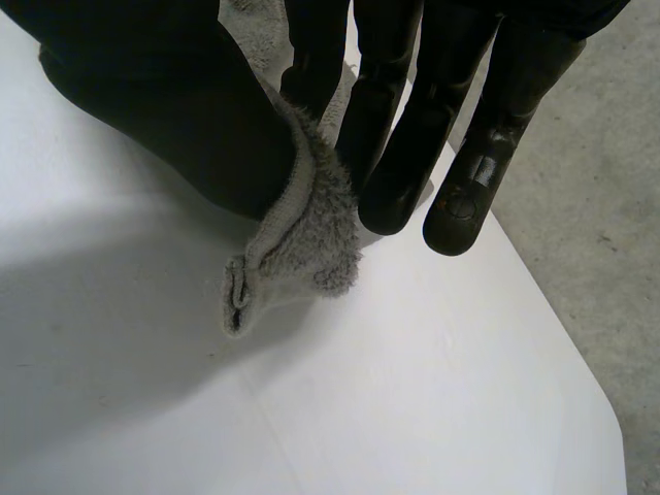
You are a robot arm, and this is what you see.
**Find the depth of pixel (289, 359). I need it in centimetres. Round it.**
It's roughly 20 centimetres from the lens.

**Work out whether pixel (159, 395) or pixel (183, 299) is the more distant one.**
Pixel (183, 299) is more distant.

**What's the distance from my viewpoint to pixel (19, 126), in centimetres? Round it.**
That's 15 centimetres.

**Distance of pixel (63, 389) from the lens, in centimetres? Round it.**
Looks like 13 centimetres.

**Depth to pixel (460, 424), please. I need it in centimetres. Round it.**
Looks like 27 centimetres.

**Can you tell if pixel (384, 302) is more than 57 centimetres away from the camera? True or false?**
false

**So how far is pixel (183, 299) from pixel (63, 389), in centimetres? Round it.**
Estimated: 5 centimetres.

